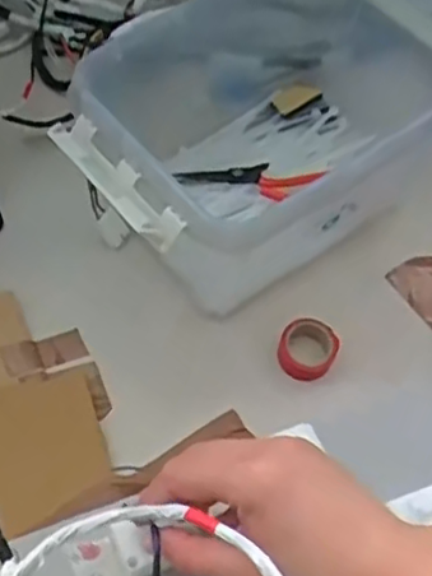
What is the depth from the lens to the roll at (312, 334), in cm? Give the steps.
Opposite edges: (308, 317), (308, 382)
Real span across the line of sight ≈ 4.9 cm
Apparent span = 382 - 317 = 65 px
Focal length ≈ 750 px
Distance from the camera = focal length × real span / apparent span = 750 × 4.9 / 65 = 56.5 cm
